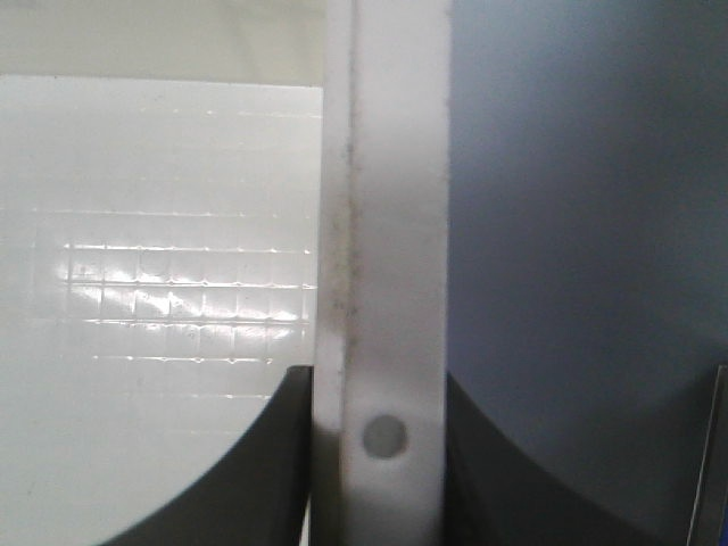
Query: Range to the point at <471, 413>?
A: 13.5cm
B: 6.2cm
C: 9.2cm
D: 19.9cm
Result: C
Query: Between the point at <425, 333> and the point at <105, 493>, which is nearer the lens?
A: the point at <105, 493>
B: the point at <425, 333>
Result: B
Query: How much distance separates the camera from the point at <289, 338>?
A: 7.8cm
B: 12.1cm
C: 29.2cm
D: 18.8cm
Result: C
